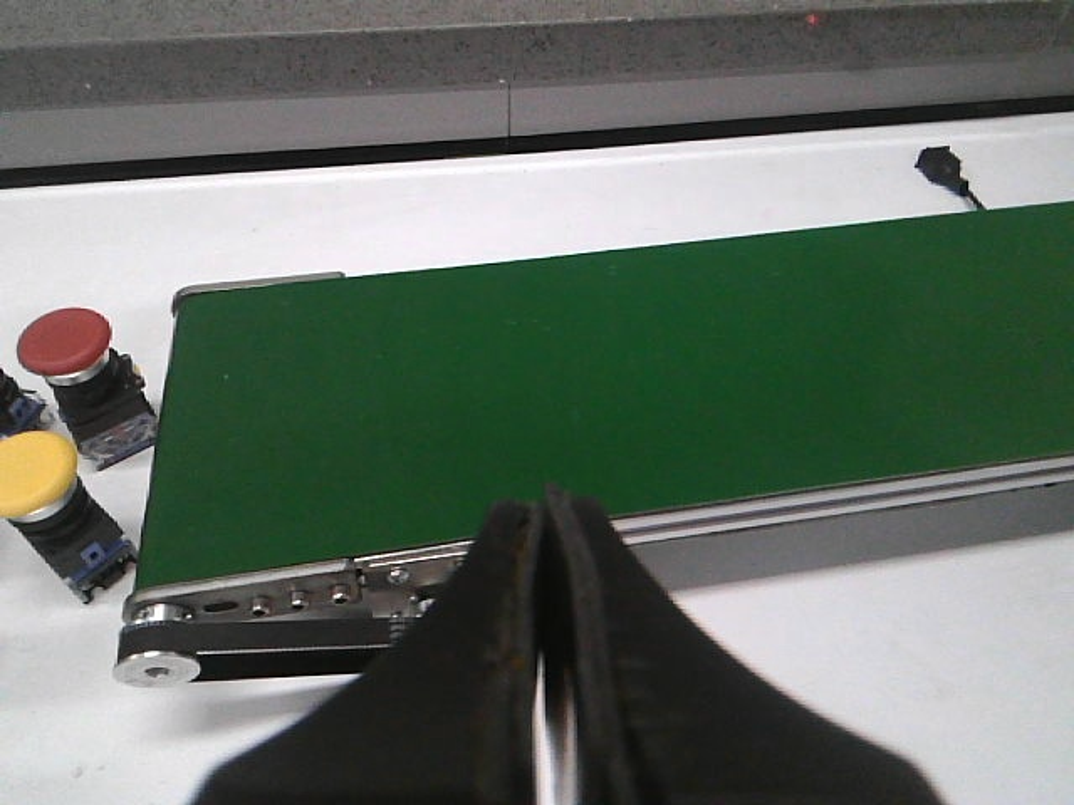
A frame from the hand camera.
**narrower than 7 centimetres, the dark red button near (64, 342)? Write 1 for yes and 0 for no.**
1

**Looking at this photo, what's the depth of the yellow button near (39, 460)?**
32 centimetres

